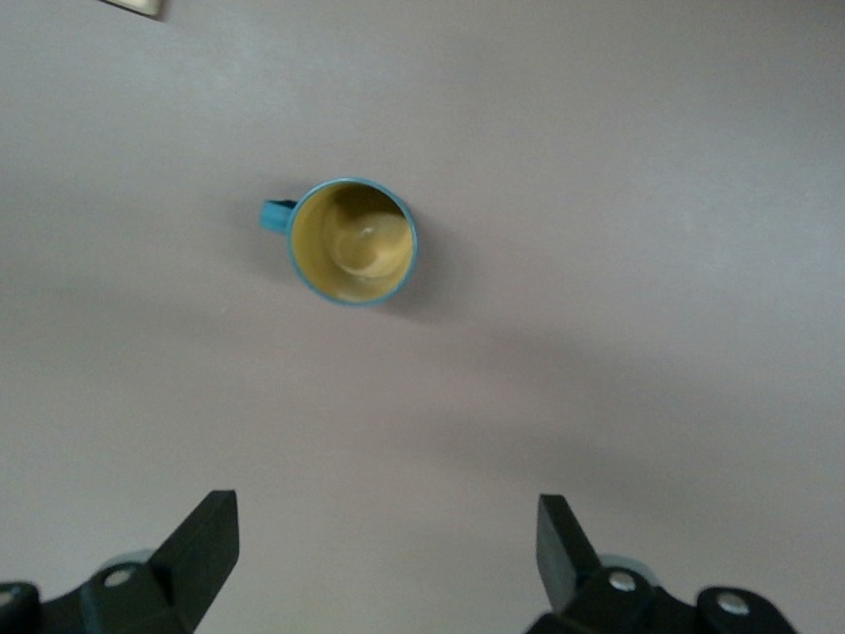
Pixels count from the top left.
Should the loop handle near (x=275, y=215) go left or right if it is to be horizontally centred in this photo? Right
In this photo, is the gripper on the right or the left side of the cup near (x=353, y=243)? Right
